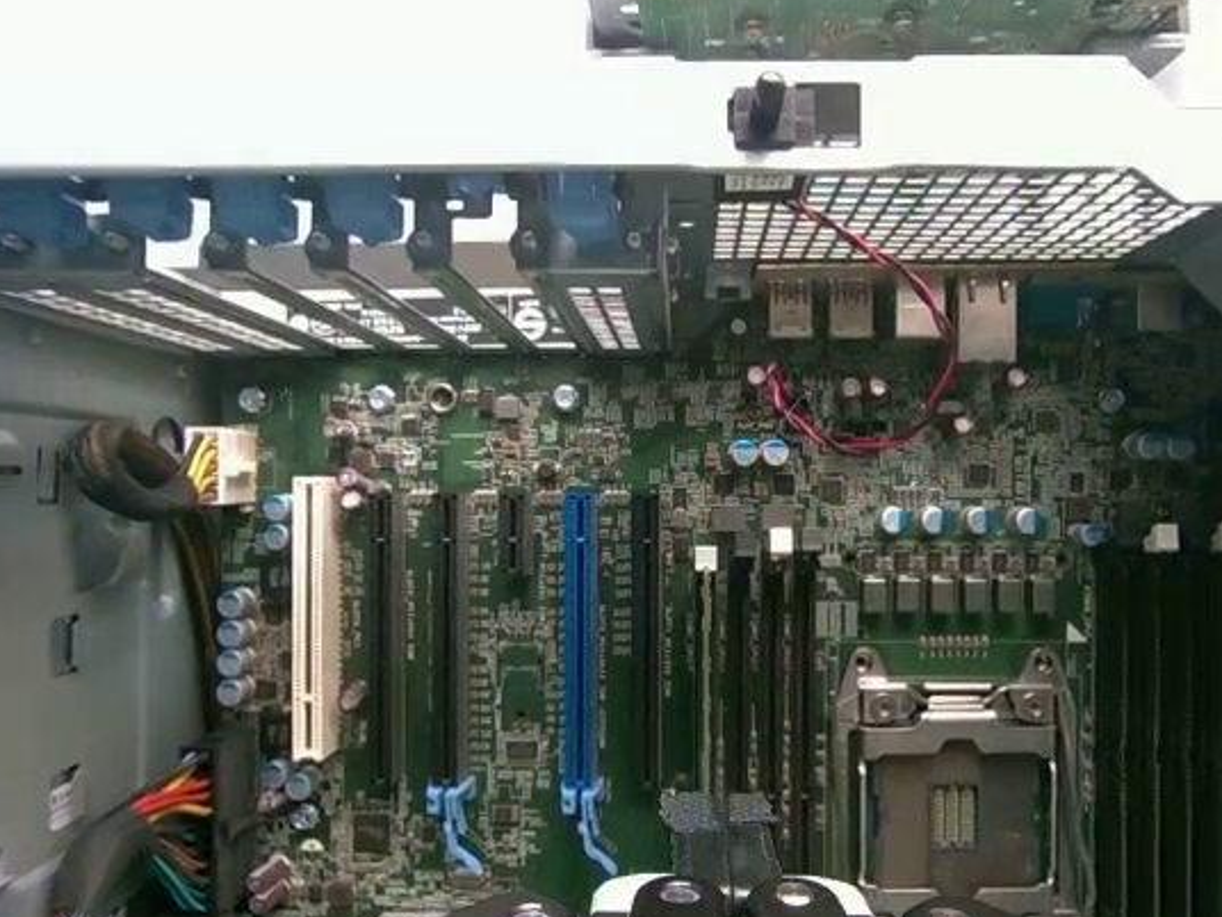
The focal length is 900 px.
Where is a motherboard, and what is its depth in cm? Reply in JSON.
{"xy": [571, 594], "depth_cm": 27.6}
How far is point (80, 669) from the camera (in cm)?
23.3
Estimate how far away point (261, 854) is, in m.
0.285
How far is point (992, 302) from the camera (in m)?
0.254
